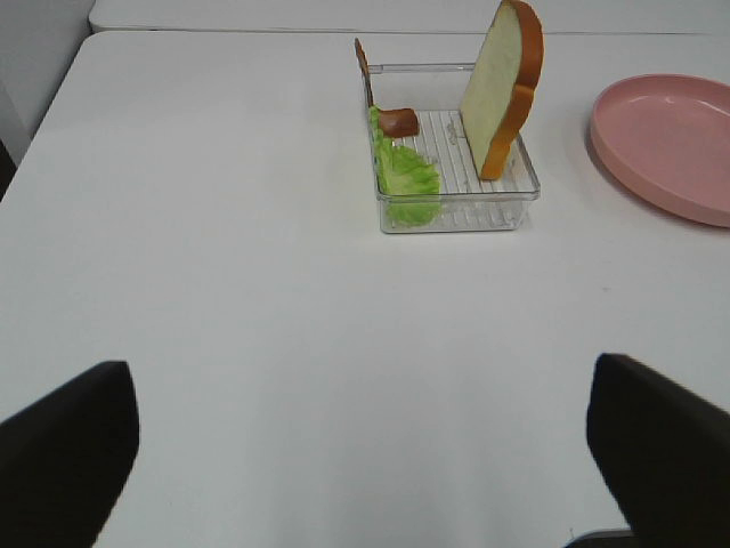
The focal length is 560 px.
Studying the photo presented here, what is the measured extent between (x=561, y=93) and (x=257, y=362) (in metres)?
0.452

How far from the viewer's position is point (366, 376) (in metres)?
0.395

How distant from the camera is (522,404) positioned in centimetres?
38.6

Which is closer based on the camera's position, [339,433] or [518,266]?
[339,433]

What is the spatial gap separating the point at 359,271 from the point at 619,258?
0.719 ft

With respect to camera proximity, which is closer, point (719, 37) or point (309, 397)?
point (309, 397)

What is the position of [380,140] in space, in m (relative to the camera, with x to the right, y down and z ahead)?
(0.017, -0.102, 0.530)

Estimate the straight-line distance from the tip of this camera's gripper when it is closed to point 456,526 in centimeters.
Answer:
25.7

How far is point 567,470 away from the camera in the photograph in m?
0.358

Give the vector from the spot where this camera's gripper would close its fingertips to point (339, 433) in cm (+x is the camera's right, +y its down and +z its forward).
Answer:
(-1.5, 8.8, 24.7)

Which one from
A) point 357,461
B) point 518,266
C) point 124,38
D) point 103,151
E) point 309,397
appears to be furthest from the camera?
point 124,38

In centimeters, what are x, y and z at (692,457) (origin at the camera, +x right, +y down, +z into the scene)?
(5.2, 3.3, 8.9)

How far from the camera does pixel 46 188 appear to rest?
50.4cm

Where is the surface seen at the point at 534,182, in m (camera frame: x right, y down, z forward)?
(0.140, -0.055, 0.461)

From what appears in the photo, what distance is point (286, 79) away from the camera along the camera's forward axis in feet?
2.059

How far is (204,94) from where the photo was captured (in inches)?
23.76

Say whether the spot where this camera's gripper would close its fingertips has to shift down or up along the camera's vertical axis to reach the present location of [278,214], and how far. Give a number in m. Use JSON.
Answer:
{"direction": "up", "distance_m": 0.062}

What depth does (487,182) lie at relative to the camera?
53.1 cm

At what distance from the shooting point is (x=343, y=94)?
61.4 cm

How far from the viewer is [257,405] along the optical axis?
0.378 metres

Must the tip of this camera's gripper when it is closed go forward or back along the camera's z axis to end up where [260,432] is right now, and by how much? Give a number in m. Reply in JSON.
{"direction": "forward", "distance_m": 0.246}

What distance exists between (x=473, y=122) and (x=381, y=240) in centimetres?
16.4

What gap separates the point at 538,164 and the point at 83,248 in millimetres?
416

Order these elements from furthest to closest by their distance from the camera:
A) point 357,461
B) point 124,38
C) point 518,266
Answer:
point 124,38 → point 518,266 → point 357,461

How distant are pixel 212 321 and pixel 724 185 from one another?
47.8cm

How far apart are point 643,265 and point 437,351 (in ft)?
0.653

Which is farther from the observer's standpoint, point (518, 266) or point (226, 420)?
point (518, 266)
